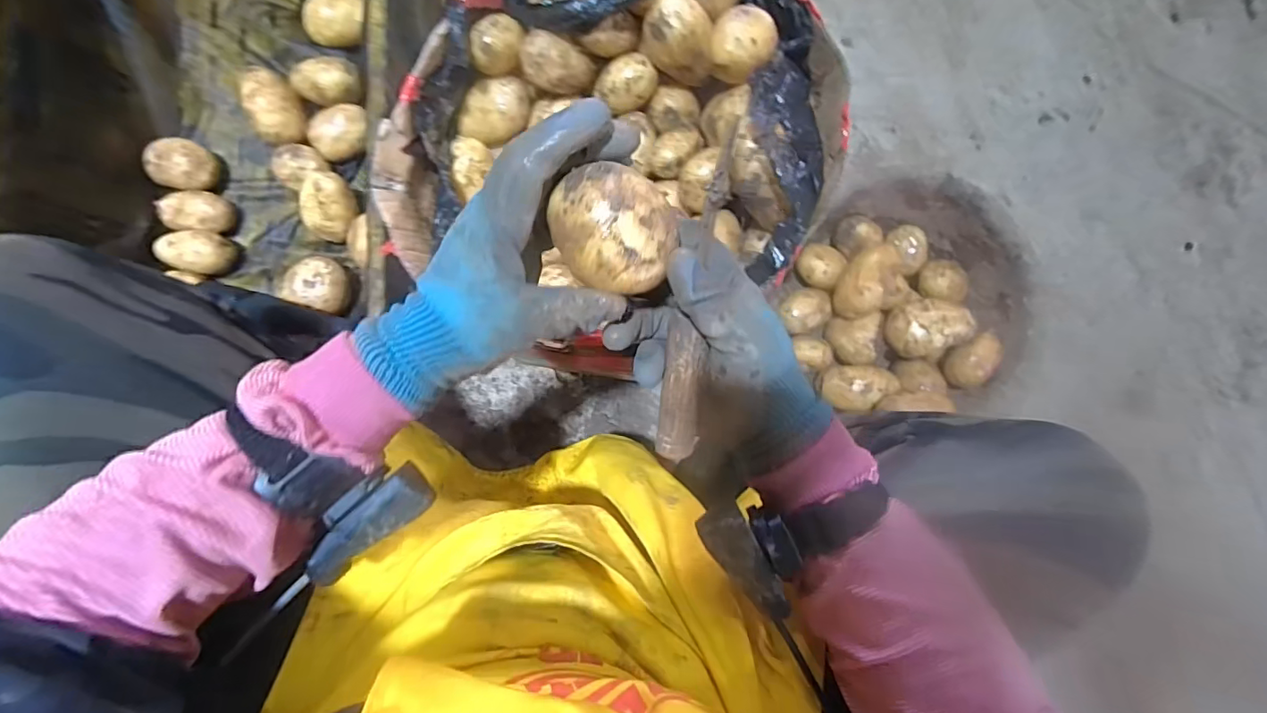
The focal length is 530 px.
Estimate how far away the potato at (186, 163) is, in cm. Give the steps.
Edge pixels: (142, 164), (221, 164)
Physical span ≈ 10.7 cm
Span in pixels = 221 − 142 = 79 px
Distance from the camera = focal length × physical span / span in pixels = 530 × 10.7 / 79 = 71.8 cm
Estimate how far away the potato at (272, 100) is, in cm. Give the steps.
Edge pixels: (250, 66), (291, 143)
Physical span ≈ 11.5 cm
Span in pixels = √((291 − 250)² + (143 − 66)²) = 87 px
Distance from the camera = focal length × physical span / span in pixels = 530 × 11.5 / 87 = 70.1 cm
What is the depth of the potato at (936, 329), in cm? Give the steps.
Edge pixels: (883, 329), (977, 329)
Physical span ≈ 12.9 cm
Span in pixels = 977 − 883 = 94 px
Distance from the camera = focal length × physical span / span in pixels = 530 × 12.9 / 94 = 72.7 cm
